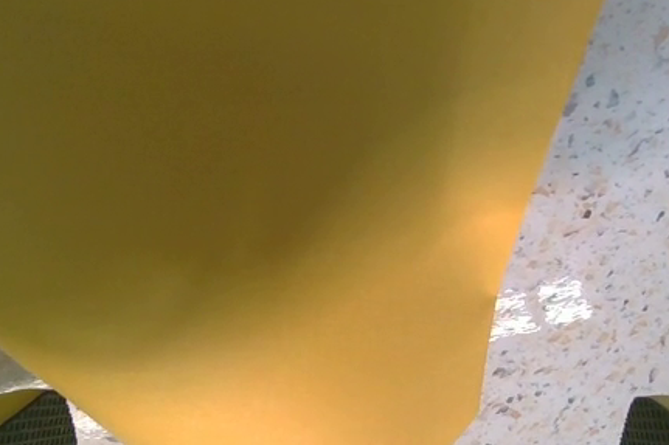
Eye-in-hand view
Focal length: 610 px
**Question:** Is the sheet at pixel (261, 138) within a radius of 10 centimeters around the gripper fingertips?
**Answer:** yes

